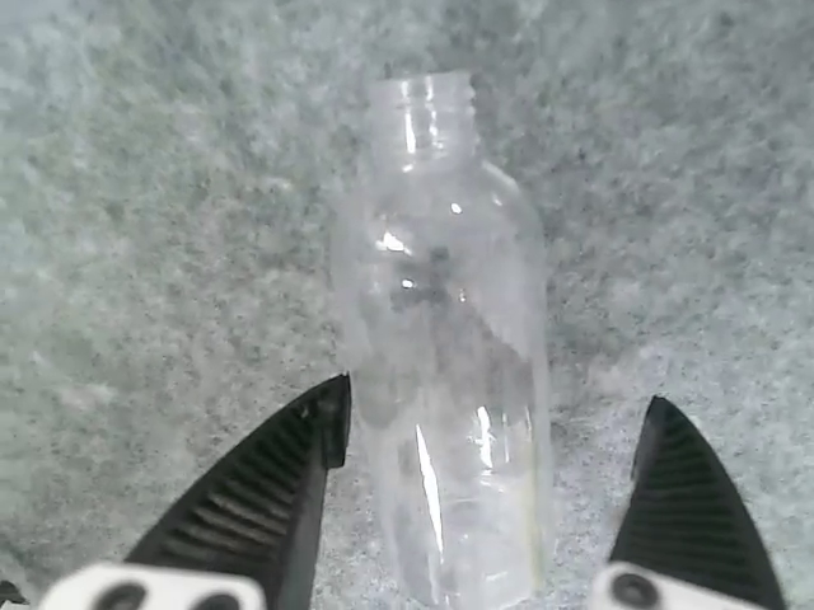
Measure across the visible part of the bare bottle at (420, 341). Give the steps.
Real size ≈ 5.1 cm
Endpoints: (343, 344), (544, 338)
Apparent size = √((544 - 343)² + (344 - 338)²) = 201 px
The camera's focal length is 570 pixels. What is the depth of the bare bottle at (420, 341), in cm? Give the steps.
Distance from the camera = focal length × real size / apparent size = 570 × 5.1 / 201 = 14.5 cm
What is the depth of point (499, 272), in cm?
12.8
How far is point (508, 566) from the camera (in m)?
0.166
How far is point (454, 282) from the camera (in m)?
0.126
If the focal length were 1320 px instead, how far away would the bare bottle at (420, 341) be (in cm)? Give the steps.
Distance from the camera = focal length × real size / apparent size = 1320 × 5.1 / 201 = 33.5 cm
